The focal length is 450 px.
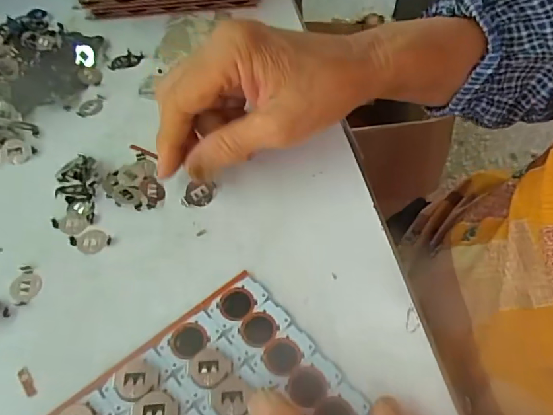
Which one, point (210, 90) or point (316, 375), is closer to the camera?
point (316, 375)

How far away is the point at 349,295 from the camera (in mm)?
244

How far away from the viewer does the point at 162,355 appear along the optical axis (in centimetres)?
22.3

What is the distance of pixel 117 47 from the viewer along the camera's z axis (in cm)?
37.4

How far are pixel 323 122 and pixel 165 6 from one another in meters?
0.224

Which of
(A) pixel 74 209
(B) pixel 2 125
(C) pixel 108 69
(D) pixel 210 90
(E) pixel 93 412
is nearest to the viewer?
(E) pixel 93 412

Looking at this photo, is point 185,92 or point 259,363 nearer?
point 259,363

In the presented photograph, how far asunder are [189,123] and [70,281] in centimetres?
11.0

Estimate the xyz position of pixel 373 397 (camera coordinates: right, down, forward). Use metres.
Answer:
(0.045, 0.089, 0.212)

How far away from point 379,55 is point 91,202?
19.5 cm

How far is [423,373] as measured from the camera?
221 mm

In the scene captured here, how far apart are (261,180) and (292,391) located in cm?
13.0

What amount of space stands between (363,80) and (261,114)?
62 mm

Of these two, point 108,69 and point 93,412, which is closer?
point 93,412

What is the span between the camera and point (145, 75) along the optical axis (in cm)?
35.5

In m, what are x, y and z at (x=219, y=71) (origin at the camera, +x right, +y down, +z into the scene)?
(-0.031, -0.073, 0.243)

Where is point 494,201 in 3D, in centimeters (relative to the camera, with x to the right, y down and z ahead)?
(15.7, -0.5, 32.6)

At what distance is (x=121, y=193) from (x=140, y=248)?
0.136 feet

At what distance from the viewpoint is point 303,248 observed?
26.3 cm

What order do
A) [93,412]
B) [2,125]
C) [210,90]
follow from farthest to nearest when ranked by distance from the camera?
[2,125] → [210,90] → [93,412]

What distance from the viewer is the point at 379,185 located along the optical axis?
924 mm

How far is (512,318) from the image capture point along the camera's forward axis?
0.807 feet

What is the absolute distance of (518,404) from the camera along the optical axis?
0.233 m
